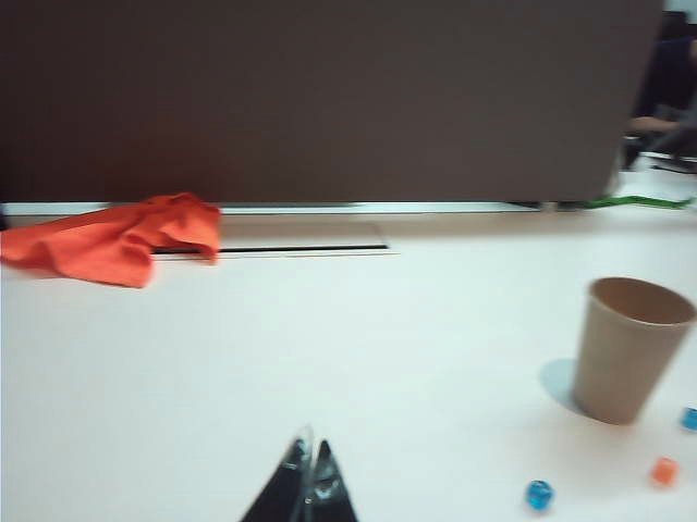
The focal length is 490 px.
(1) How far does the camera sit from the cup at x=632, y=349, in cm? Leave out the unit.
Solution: 33.5
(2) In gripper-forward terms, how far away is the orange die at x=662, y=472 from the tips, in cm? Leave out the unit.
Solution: 15.0
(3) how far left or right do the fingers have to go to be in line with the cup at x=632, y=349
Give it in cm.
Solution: 19.2 right
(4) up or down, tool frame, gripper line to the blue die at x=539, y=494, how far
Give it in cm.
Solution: 18.2 down
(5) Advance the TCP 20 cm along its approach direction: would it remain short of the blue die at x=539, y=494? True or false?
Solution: false
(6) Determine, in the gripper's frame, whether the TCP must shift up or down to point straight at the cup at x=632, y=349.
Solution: down
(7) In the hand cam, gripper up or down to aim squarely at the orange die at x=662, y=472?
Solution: down
